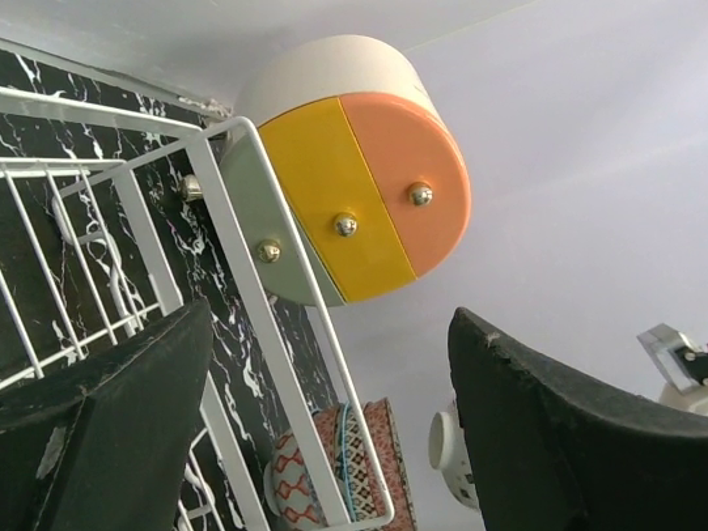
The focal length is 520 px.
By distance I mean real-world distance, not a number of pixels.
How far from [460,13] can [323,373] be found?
0.516 metres

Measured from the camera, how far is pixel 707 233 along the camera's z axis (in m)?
0.687

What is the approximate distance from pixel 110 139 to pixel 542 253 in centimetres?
57.5

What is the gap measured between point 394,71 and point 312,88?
9.0 centimetres

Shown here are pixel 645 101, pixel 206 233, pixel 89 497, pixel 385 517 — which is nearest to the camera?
pixel 89 497

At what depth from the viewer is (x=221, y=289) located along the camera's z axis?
1.640 feet

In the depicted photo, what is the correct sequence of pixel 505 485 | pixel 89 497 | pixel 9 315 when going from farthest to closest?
1. pixel 9 315
2. pixel 505 485
3. pixel 89 497

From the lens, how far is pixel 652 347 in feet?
1.238

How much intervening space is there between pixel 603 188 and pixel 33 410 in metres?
0.757

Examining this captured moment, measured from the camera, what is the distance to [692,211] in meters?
0.688

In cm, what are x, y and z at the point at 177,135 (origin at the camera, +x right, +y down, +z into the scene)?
(-9.9, -7.3, 28.0)

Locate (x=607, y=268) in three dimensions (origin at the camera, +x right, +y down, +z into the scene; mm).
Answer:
(351, 4, 720)

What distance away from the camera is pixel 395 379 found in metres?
0.790

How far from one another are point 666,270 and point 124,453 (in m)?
0.770

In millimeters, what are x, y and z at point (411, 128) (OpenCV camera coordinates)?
(48, -115, 431)

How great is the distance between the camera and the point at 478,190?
73.8 centimetres

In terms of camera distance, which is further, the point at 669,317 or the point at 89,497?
the point at 669,317

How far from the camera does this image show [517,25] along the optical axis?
0.705 m

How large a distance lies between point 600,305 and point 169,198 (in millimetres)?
589

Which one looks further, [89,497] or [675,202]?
[675,202]

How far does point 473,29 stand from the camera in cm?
71.6

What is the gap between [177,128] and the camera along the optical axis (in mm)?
269

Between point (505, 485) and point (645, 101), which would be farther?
point (645, 101)
